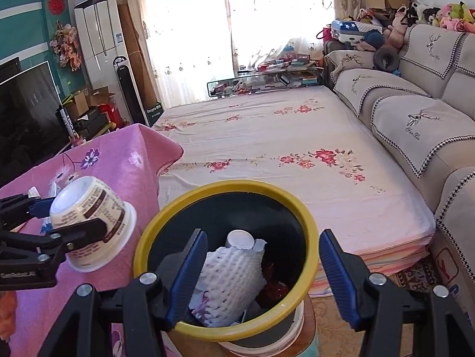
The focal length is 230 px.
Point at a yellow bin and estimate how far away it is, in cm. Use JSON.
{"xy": [257, 208], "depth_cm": 34.8}
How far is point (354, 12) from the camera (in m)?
2.034
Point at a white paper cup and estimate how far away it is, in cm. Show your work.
Pixel: (238, 238)
Edge pixels: (226, 237), (254, 241)
Span in pixels = √((254 − 226)² + (241 − 237)²) = 28 px
Real span ≈ 4.7 cm
Depth = focal length × real span ÷ span in pixels = 230 × 4.7 ÷ 28 = 38.6 cm
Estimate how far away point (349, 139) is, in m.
1.327
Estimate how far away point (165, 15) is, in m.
2.042
